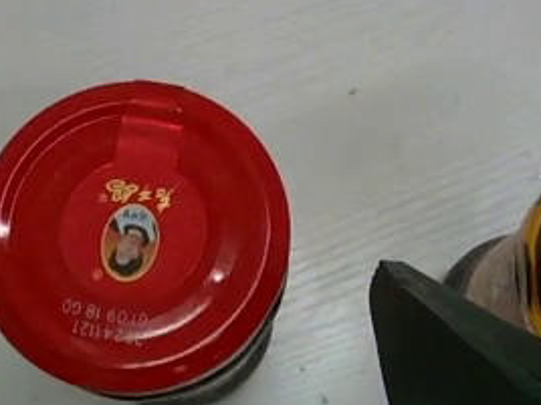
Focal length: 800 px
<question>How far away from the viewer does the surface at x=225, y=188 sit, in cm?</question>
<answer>approximately 16.2cm</answer>
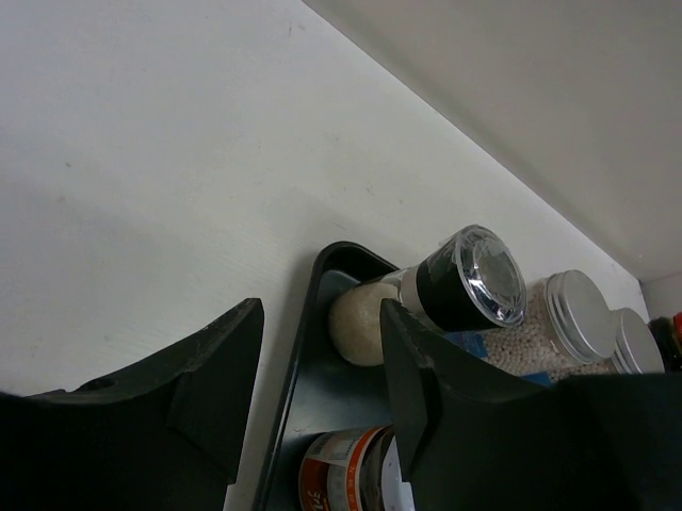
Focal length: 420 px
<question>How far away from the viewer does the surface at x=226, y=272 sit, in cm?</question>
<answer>approximately 28.8cm</answer>
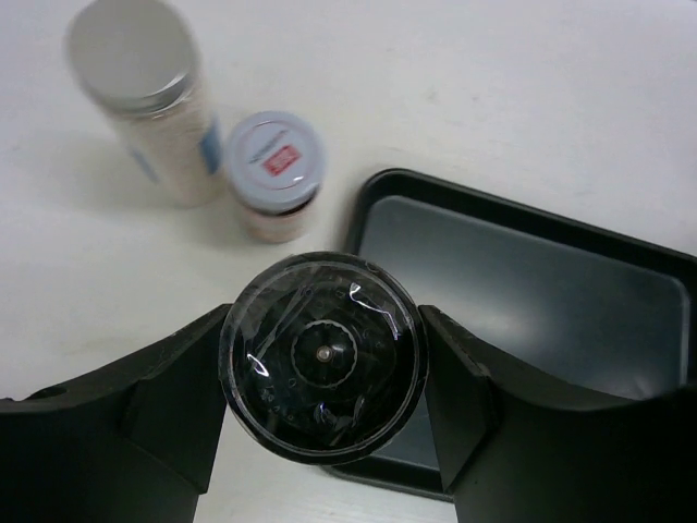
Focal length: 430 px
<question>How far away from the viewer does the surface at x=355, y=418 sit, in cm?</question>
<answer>approximately 12.4cm</answer>
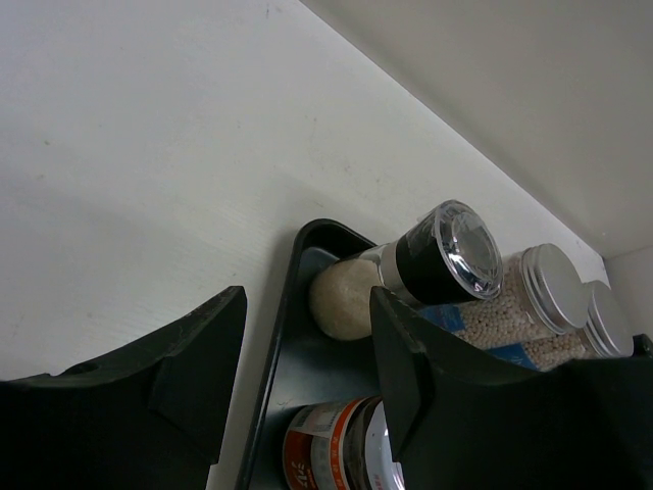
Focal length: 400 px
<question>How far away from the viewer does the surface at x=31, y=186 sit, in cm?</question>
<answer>approximately 22.6cm</answer>
